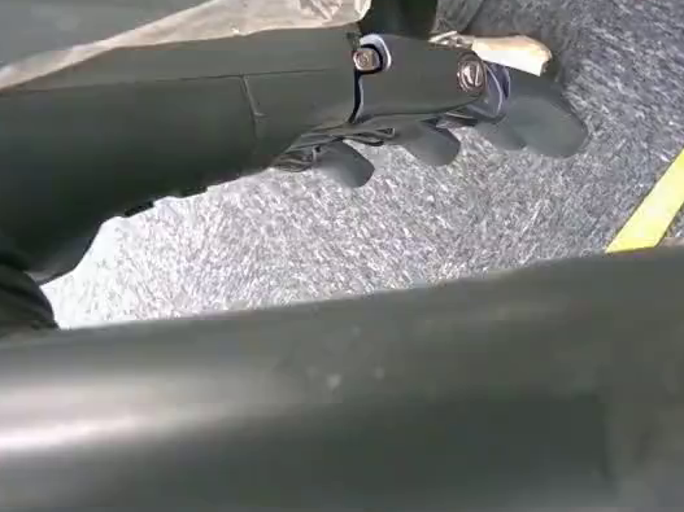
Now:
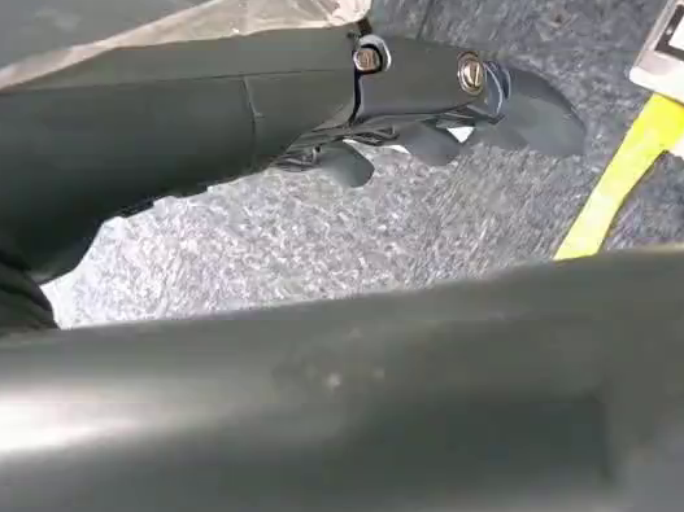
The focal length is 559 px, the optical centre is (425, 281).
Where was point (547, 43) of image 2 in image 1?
[626, 16]
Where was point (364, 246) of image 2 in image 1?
[408, 216]
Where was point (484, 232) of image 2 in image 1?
[537, 214]
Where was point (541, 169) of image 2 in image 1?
[604, 152]
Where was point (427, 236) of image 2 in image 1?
[474, 213]
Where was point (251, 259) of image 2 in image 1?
[292, 219]
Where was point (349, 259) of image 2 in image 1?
[393, 228]
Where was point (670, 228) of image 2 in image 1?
out of view
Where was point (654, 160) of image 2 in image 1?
out of view
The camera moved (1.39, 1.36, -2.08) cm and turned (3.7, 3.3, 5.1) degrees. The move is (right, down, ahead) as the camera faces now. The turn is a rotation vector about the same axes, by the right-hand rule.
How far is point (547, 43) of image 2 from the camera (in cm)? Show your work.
In image 1: (626, 16)
Lens distortion: small
Corrected for the turn = (626, 16) rotated by (-3.7, -3.3, -5.1) degrees = (564, 49)
Disparity in x = 564 - 547 = 17 px
Pixels from centre = 564 - 425 = 139 px
Depth = (focal length * move right - pixels from centre * move ahead) / disparity = (559 * 1.39 - 139 * (-2.08)) / 17 = (777.01 - (-289.12)) / 17 = 1066.13 / 17 = 62.7 cm
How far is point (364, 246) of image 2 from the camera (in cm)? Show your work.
In image 1: (408, 216)
Lens distortion: small
Corrected for the turn = (408, 216) rotated by (-3.7, -3.3, -5.1) degrees = (372, 255)
Disparity in y = 255 - 246 = 9 px, too small to triangulate
Depth by eye: about 78.4 cm
